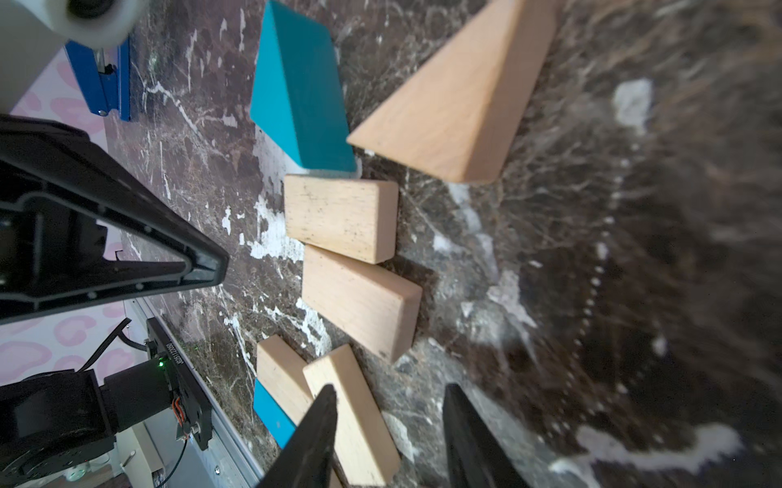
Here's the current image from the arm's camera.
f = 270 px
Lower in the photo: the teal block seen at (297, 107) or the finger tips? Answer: The finger tips.
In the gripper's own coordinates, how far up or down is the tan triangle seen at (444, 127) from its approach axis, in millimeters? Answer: 82 mm up.
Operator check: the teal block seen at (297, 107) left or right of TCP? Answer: Left.
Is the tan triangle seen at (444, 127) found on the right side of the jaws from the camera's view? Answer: Yep.
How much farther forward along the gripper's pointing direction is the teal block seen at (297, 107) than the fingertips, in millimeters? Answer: Approx. 49 mm.
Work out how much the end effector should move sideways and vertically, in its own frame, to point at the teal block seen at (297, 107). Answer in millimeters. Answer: 35 mm left; 85 mm up.
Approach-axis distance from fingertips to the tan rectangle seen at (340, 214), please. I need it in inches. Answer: Approx. 1.7 in.
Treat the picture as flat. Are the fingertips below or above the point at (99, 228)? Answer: Below.
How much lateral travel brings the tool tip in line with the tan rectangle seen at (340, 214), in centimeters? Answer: 2.1 cm left.
